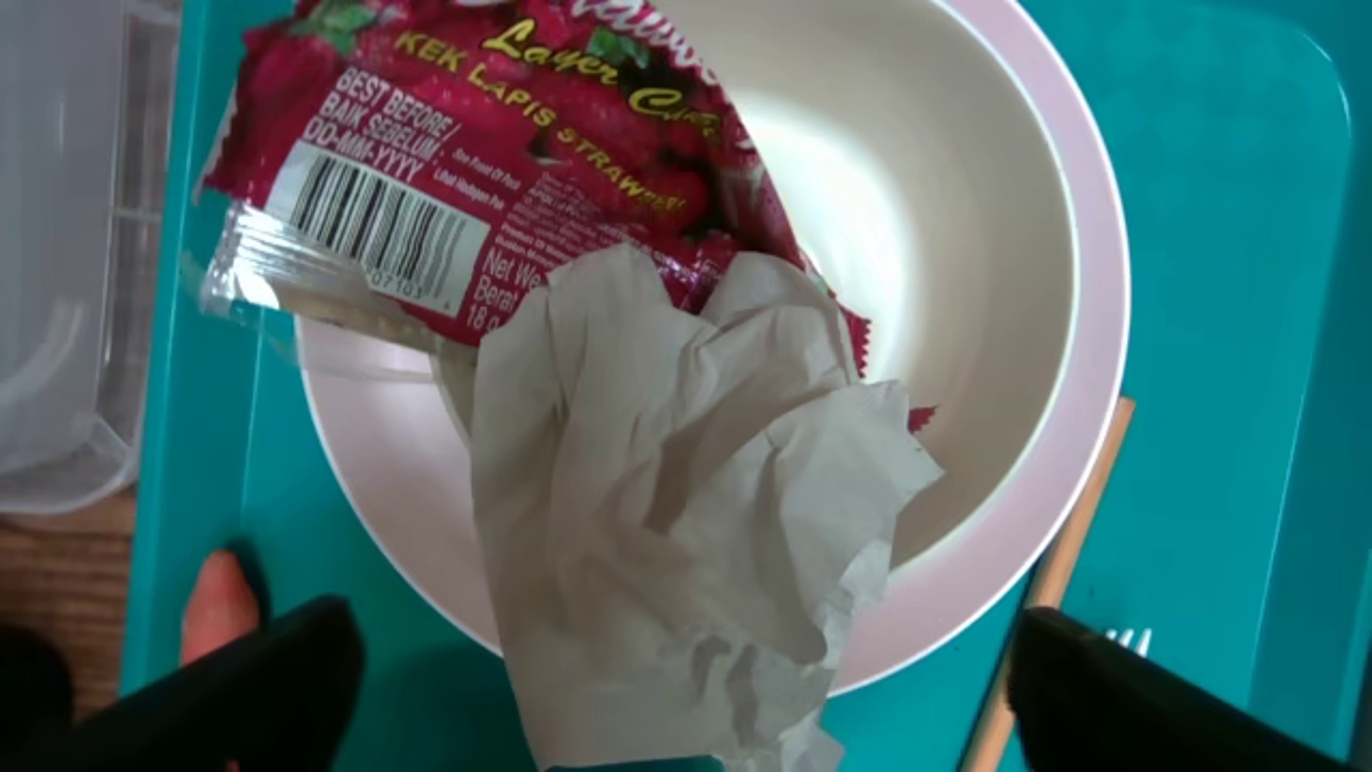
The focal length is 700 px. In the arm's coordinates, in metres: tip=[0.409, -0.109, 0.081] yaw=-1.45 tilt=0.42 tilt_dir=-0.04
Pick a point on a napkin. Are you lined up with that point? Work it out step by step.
Napkin: at (702, 470)
Spot straight below the gripper: (680, 634)
Offset right in the picture ≈ 0.004 m
Offset up in the picture ≈ 0.022 m
Picture right, in the arm's axes = (cos(yaw), sin(yaw)) = (cos(-1.45), sin(-1.45)) = (0.121, -0.993)
Picture up, in the arm's axes = (-sin(yaw), cos(yaw)) = (0.993, 0.121)
Move = offset right × picture right + offset up × picture up = 0.004 × (0.121, -0.993) + 0.022 × (0.993, 0.121) = (0.022, -0.001) m
Goal = tip + move = (0.409, -0.109) + (0.022, -0.001) = (0.431, -0.110) m
Length of the move = √(0.022² + (-0.001)²) = 0.022 m
Lined up (within 0.02 m)? 0.022 ≥ 0.02, so no
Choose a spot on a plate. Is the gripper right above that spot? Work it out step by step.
Plate: at (931, 146)
Spot straight below the gripper: (680, 634)
Offset right in the picture ≈ 0.060 m
Offset up in the picture ≈ 0.085 m
Picture right, in the arm's axes = (cos(yaw), sin(yaw)) = (cos(-1.45), sin(-1.45)) = (0.121, -0.993)
Picture up, in the arm's axes = (-sin(yaw), cos(yaw)) = (0.993, 0.121)
Move = offset right × picture right + offset up × picture up = 0.060 × (0.121, -0.993) + 0.085 × (0.993, 0.121) = (0.092, -0.049) m
Goal = tip + move = (0.409, -0.109) + (0.092, -0.049) = (0.501, -0.158) m
Length of the move = √(0.092² + (-0.049)²) = 0.104 m
Lined up (within 0.02 m)? 0.104 ≥ 0.02, so no
